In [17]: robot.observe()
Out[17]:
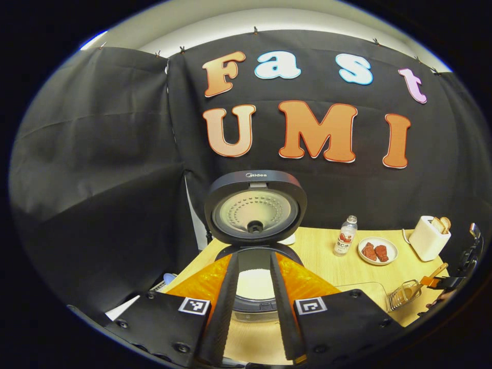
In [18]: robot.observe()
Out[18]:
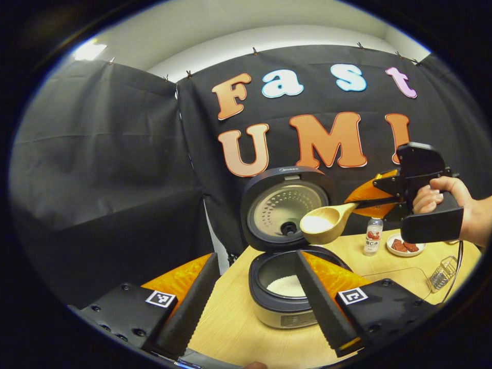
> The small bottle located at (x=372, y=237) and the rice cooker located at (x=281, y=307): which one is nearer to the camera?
the rice cooker
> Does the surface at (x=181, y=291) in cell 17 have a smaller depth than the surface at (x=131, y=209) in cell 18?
yes
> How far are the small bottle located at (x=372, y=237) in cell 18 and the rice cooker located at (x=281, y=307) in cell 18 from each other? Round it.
about 46 centimetres
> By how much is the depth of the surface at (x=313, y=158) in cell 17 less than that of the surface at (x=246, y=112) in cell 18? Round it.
19 centimetres
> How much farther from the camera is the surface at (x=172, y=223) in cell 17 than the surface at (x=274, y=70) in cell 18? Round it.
26 centimetres
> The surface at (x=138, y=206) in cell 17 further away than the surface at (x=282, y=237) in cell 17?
yes
